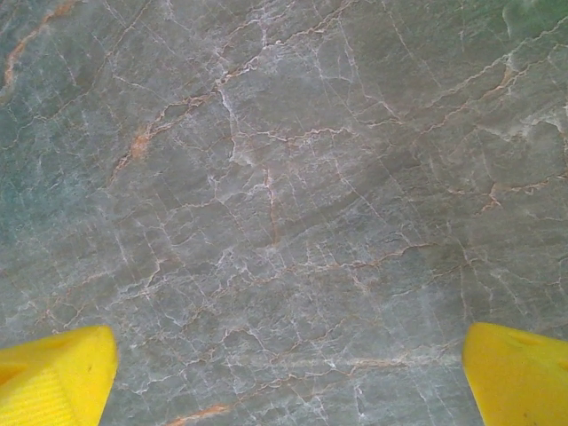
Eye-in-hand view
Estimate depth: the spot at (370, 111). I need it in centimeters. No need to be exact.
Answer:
Around 17 cm
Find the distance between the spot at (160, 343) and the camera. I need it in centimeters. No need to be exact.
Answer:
Around 22 cm
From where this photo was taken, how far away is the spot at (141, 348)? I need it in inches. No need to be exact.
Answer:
Around 9 in
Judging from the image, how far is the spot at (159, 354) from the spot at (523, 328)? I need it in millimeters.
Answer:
Around 204 mm
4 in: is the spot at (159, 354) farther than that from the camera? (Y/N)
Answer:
Y
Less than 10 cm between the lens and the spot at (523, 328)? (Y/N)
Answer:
N
